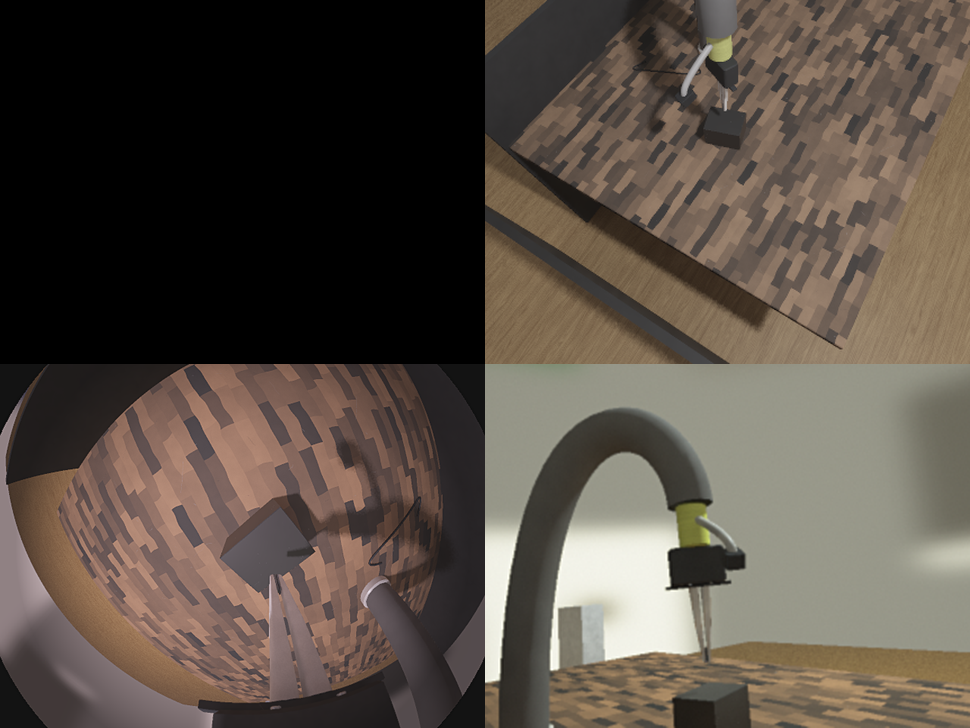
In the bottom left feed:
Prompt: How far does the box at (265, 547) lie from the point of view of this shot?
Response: 20 centimeters.

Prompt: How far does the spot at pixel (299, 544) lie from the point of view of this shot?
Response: 20 centimeters.

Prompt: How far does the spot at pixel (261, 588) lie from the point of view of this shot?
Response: 23 centimeters.

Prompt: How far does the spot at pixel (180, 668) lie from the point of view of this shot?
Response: 182 centimeters.

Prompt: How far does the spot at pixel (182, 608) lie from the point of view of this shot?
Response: 36 centimeters.

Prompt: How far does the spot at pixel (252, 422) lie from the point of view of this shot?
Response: 20 centimeters.

